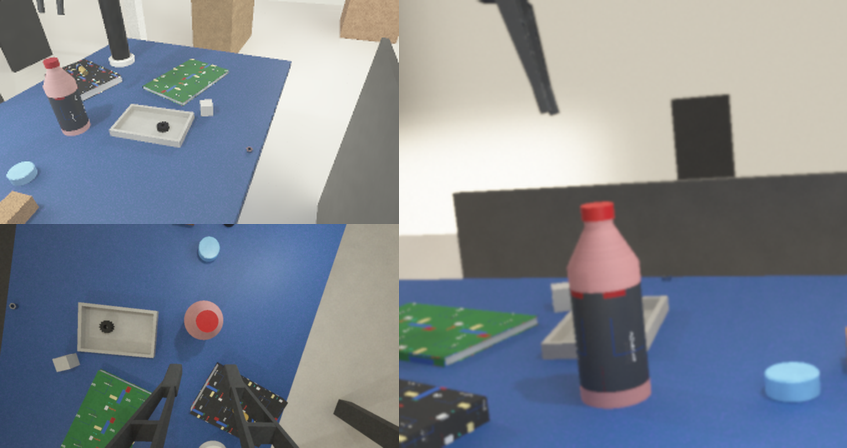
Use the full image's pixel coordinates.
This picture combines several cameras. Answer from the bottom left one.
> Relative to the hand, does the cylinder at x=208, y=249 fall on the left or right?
Should be right.
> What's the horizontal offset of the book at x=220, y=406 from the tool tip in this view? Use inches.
1.9 in to the right to line up with the book at x=220, y=406.
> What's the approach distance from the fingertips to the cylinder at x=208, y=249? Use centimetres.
Around 28.8 cm to go.
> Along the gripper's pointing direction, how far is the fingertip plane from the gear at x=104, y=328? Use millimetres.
238 mm in the pointing direction.
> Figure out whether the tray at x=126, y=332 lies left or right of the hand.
Going by the photo, left.
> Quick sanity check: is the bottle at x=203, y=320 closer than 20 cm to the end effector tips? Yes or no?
Yes
